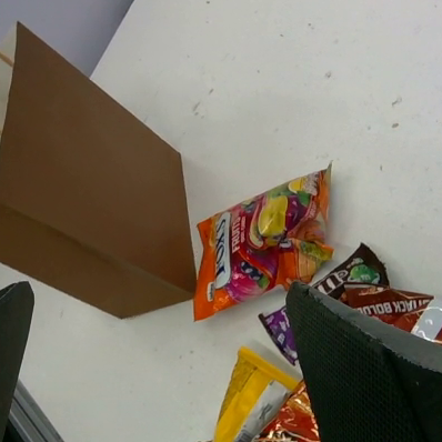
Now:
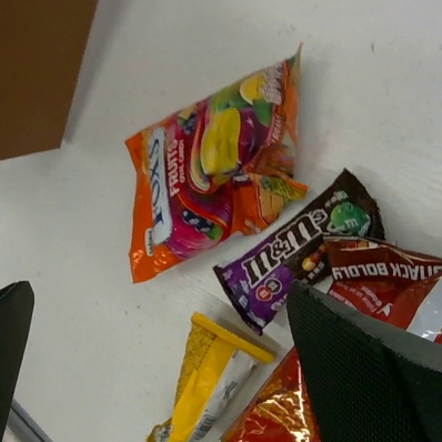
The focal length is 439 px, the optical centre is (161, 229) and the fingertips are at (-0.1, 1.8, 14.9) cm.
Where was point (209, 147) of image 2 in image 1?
[264, 217]
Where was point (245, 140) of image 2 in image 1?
[291, 213]
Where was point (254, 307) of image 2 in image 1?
[290, 341]
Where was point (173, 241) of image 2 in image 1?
[231, 286]
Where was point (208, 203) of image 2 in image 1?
[261, 257]
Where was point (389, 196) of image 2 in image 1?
[394, 264]
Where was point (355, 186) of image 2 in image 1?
[369, 254]
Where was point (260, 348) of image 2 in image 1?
[292, 377]
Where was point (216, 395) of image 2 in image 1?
[253, 414]
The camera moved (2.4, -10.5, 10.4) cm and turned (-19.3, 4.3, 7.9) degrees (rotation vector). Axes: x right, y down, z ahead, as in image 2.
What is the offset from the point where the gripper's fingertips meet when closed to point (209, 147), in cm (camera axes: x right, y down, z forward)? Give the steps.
Same point in image 1: (264, 217)
Lens distortion: small
Corrected for the turn = (264, 217) rotated by (19.3, -4.3, -7.9) degrees = (222, 50)
Shift in y = 50 - 147 = -97 px
Pixels from centre = 50 - 229 = -179 px
Depth = (focal length × move down - pixels from centre × move ahead) / shift = (439 × (-10.5) - (-179) × 10.4) / (-97) = (-4609.5 - (-1861.6)) / (-97) = -2747.9 / (-97) = 28.3 cm
Right of the camera = (x - centre x) × depth / focal length = (209 - 161) × 28.3 / 439 = 3.1 cm
Down from the camera = (y - centre y) × depth / focal length = (147 - 229) × 28.3 / 439 = -5.3 cm
Offset = (right, down, depth) - fingertips = (3.1, -5.3, 28.3) - (-0.1, 1.8, 14.9) = (3.2, -7.1, 13.4) cm
Between the fingers? no
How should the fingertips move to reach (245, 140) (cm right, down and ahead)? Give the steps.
Same point in image 1: (291, 213)
Lens distortion: small
Corrected for the turn = (291, 213) rotated by (19.3, -4.3, -7.9) degrees = (250, 42)
Shift in y = 42 - 140 = -98 px
Pixels from centre = 42 - 229 = -187 px
Depth = (focal length × move down - pixels from centre × move ahead) / shift = (439 × (-10.5) - (-187) × 10.4) / (-98) = (-4609.5 - (-1944.8)) / (-98) = -2664.7 / (-98) = 27.2 cm
Right of the camera = (x - centre x) × depth / focal length = (245 - 161) × 27.2 / 439 = 5.2 cm
Down from the camera = (y - centre y) × depth / focal length = (140 - 229) × 27.2 / 439 = -5.5 cm
Offset = (right, down, depth) - fingertips = (5.2, -5.5, 27.2) - (-0.1, 1.8, 14.9) = (5.3, -7.3, 12.3) cm
Between the fingers? no
